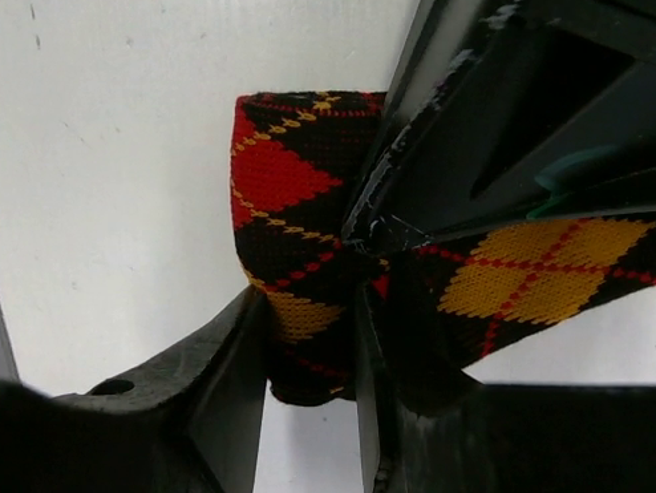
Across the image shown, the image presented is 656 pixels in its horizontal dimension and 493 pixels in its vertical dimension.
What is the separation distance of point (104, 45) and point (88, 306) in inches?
3.31

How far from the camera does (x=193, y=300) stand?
0.558 feet

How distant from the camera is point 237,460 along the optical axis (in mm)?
95

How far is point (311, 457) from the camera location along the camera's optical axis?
188mm

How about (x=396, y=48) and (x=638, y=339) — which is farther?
(x=638, y=339)

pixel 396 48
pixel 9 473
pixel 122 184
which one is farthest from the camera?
pixel 122 184

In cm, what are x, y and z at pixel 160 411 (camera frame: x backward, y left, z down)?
(-6.1, 2.0, 1.9)

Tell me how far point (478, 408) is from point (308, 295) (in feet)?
0.34

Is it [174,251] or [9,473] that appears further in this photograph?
[174,251]

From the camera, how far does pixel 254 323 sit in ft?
0.38

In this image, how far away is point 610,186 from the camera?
0.11m

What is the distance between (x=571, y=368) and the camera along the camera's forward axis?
16.5 cm

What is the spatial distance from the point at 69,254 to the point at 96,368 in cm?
4.3

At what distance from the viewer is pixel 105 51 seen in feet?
0.47

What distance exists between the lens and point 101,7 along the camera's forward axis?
14.1cm

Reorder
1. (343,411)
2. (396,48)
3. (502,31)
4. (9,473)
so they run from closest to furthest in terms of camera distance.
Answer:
1. (9,473)
2. (502,31)
3. (396,48)
4. (343,411)

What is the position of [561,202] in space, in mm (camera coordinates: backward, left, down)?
(-111, -50, -9)

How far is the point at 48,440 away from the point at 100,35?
0.13m

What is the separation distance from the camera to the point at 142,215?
6.35 inches

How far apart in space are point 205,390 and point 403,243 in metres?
0.07

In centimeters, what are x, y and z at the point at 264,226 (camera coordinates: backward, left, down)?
(-13.0, 1.6, -0.5)

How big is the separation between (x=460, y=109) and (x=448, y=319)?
0.07 m

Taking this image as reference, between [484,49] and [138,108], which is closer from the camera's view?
[484,49]
